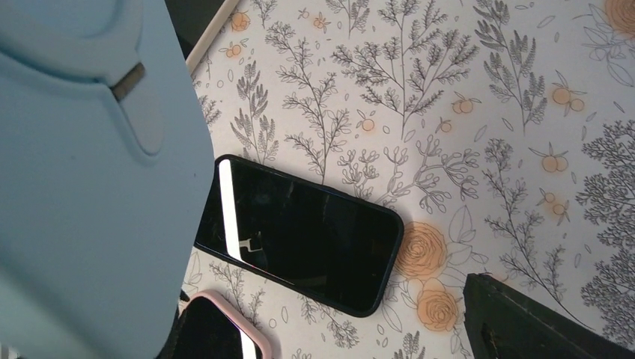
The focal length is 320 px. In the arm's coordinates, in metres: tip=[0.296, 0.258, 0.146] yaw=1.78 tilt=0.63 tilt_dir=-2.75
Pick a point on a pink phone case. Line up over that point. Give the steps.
Pink phone case: pixel (210, 295)
Going straight down, the gripper lands at: (353, 264)
Offset right in the image ≈ -0.107 m
Offset up in the image ≈ -0.024 m
Image right, in the arm's axes = (cos(yaw), sin(yaw)) = (cos(1.78), sin(1.78)) = (-0.208, 0.978)
Image up, in the arm's axes = (-sin(yaw), cos(yaw)) = (-0.978, -0.208)
Move = offset right · image right + offset up · image up = -0.107 · (-0.208, 0.978) + (-0.024) · (-0.978, -0.208) = (0.046, -0.100) m
Goal = tip + move = (0.296, 0.258) + (0.046, -0.100) = (0.342, 0.158) m
Distance to move = √(0.046² + (-0.100)²) = 0.110 m
Lined up before moving (within 0.02 m)? 0.110 ≥ 0.02, so no
